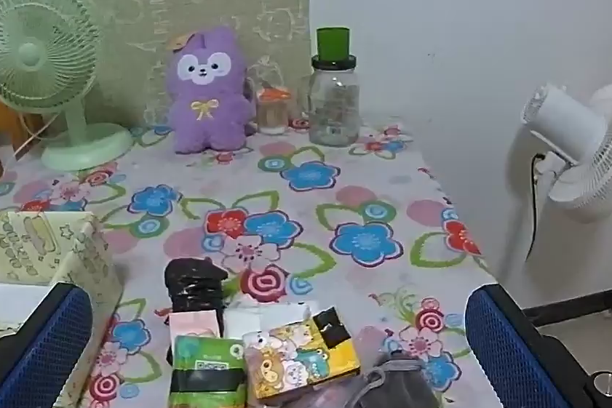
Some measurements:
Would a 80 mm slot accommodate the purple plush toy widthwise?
No
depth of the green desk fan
562 mm
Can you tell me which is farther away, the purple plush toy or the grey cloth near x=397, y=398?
The purple plush toy
